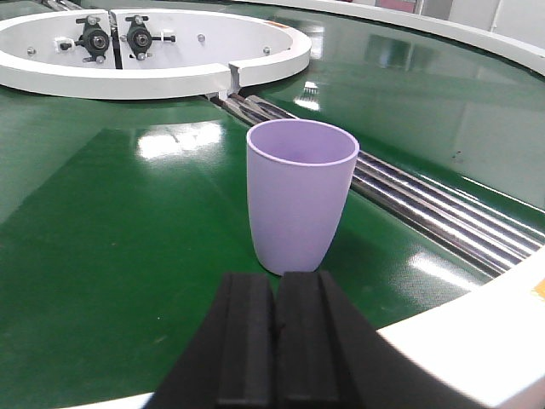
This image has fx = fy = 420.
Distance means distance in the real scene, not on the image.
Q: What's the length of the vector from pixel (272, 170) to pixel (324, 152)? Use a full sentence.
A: In the real scene, pixel (272, 170) and pixel (324, 152) are separated by 72 mm, point to point.
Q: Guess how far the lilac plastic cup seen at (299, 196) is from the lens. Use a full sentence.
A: Measured from the camera, the lilac plastic cup seen at (299, 196) is 265 mm away.
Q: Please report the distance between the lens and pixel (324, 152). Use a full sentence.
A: From where the picture was taken, pixel (324, 152) is about 319 mm away.
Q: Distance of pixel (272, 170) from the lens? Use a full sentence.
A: As far as I can tell, pixel (272, 170) is 262 mm from the camera.
